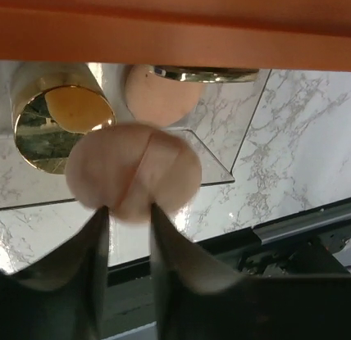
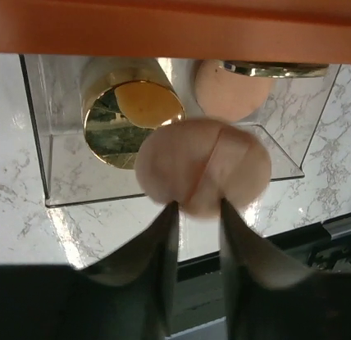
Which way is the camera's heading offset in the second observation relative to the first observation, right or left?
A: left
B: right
A
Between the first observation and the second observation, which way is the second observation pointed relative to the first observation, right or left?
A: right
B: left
B
